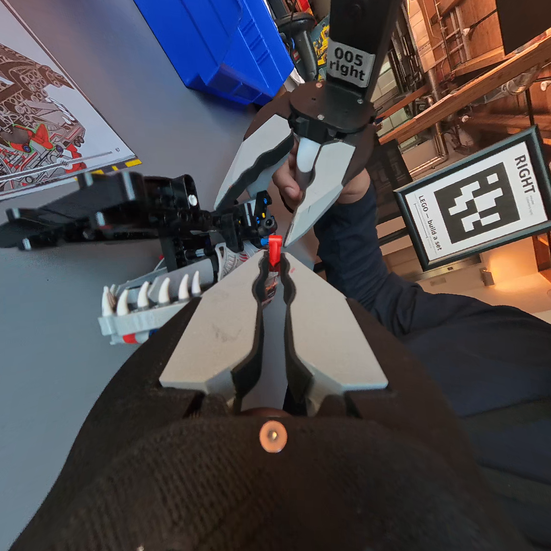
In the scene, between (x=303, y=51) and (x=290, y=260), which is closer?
(x=290, y=260)

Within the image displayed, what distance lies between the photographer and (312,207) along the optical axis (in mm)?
167

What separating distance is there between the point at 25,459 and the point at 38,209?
0.317ft

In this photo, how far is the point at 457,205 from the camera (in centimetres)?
60.0

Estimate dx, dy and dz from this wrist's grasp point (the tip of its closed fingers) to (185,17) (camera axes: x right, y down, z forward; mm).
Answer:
(-95, -258, 92)

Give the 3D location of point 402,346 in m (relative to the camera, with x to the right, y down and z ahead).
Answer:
(0.041, 0.023, 0.074)

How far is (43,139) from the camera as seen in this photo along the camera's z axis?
0.135 metres

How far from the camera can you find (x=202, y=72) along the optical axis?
0.870 feet

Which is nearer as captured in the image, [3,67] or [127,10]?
[3,67]

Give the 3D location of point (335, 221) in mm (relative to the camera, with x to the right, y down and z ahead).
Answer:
(84, -76, 323)

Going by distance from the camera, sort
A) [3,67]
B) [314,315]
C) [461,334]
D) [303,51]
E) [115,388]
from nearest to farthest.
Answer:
[115,388] < [314,315] < [3,67] < [461,334] < [303,51]

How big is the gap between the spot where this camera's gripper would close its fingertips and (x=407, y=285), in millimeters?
339

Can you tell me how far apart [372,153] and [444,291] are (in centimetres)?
490.5

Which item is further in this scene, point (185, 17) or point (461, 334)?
point (461, 334)

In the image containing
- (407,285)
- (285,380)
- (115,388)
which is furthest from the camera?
(407,285)

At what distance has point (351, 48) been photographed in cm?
17.2

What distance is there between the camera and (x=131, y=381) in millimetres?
64

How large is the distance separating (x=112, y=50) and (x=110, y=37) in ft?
0.053

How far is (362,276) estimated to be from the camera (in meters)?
0.368

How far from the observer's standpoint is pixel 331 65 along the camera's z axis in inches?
7.63

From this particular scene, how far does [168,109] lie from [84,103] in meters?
0.095

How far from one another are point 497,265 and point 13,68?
6.460 meters

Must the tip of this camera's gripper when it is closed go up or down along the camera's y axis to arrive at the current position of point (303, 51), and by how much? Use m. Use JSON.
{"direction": "up", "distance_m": 0.588}

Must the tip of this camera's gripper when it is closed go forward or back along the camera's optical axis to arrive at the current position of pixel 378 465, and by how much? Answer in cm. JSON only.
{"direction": "back", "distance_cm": 10.7}

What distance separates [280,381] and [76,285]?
0.187 m

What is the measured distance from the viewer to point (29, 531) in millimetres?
41

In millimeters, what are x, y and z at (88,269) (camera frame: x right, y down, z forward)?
(-105, -3, 130)
